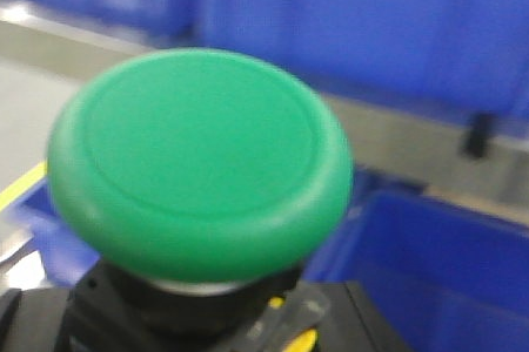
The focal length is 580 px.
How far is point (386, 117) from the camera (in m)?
0.479
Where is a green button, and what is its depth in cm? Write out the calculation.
Location: (201, 166)
Endpoints: (48, 165), (350, 165)
Apparent size = 350 - 48 = 302 px
True size ≈ 4.9 cm
Depth = focal length · true size / apparent size = 580 · 4.9 / 302 = 9.4 cm
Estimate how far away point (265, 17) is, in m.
0.534
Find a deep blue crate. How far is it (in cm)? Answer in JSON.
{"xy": [452, 13], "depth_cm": 45.3}
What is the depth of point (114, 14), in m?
0.621
